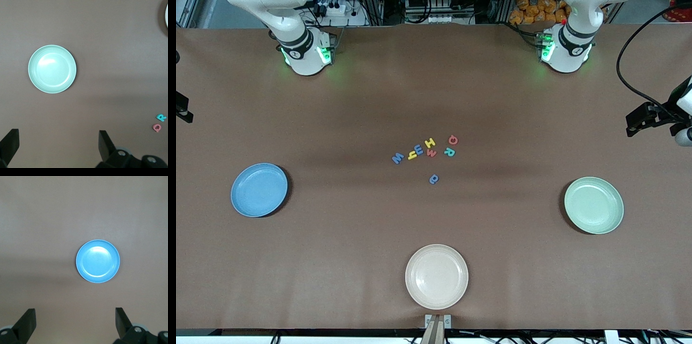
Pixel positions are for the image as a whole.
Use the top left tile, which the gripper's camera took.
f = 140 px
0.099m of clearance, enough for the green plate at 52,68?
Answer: no
